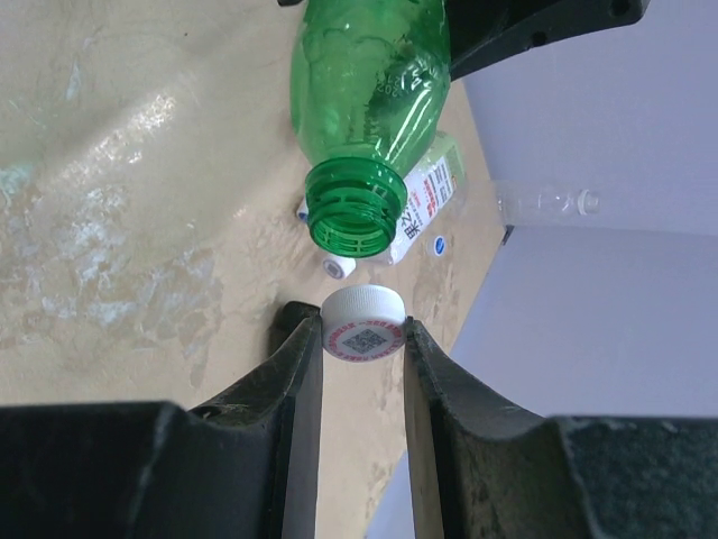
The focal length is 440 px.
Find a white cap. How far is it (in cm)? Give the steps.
Location: (360, 325)
Endpoints: (323, 323), (403, 323)
Apparent size = 403 - 323 = 80 px
True size: about 2.5 cm
Distance = focal length * true size / apparent size = 440 * 2.5 / 80 = 13.8 cm
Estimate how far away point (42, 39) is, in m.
0.261
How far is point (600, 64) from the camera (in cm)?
61.8
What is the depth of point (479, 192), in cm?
76.3
